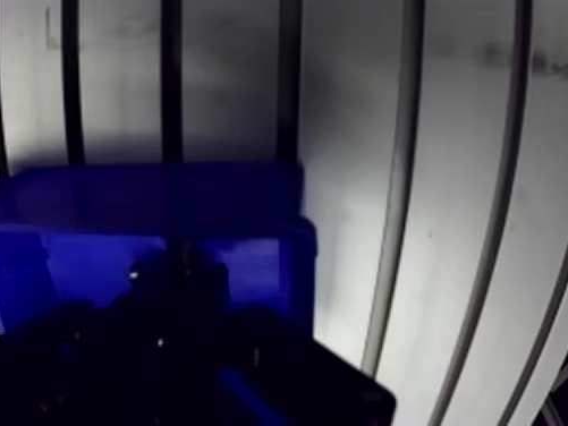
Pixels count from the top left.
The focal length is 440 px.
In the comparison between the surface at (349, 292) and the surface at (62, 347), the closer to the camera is the surface at (62, 347).
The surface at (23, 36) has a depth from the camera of 0.169 metres.
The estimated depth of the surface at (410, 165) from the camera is 0.185 metres.
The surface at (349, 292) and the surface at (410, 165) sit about 0.066 metres from each other.
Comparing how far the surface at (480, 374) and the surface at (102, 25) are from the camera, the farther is the surface at (480, 374).
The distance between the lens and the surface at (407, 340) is 0.212 metres.
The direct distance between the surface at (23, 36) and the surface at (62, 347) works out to 0.149 metres.
